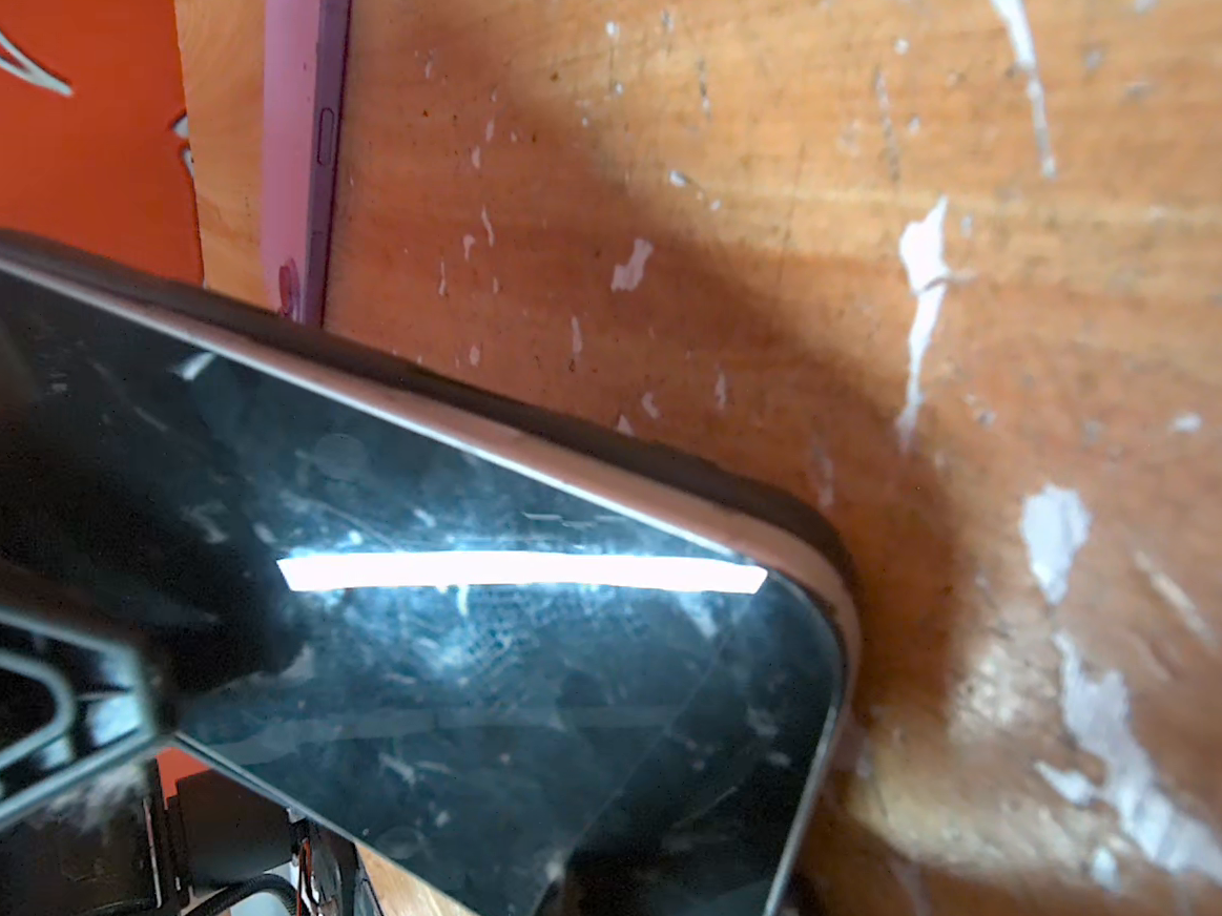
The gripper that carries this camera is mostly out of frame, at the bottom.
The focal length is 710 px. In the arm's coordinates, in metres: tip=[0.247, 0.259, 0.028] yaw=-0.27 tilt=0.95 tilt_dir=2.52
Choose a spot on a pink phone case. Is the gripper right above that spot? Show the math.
Pink phone case: pixel (291, 75)
Spot straight below the gripper: (670, 911)
Offset right in the picture ≈ -0.211 m
Offset up in the picture ≈ 0.154 m
Picture right, in the arm's axes = (cos(yaw), sin(yaw)) = (cos(-0.27), sin(-0.27)) = (0.964, -0.267)
Picture up, in the arm's axes = (-sin(yaw), cos(yaw)) = (0.267, 0.964)
Move = offset right * picture right + offset up * picture up = -0.211 * (0.964, -0.267) + 0.154 * (0.267, 0.964) = (-0.162, 0.205) m
Target = tip + move = (0.247, 0.259) + (-0.162, 0.205) = (0.085, 0.464) m
Length of the move = sqrt((-0.162)^2 + 0.205^2) = 0.261 m
Lined up (within 0.02 m)? 0.261 >= 0.02, so no
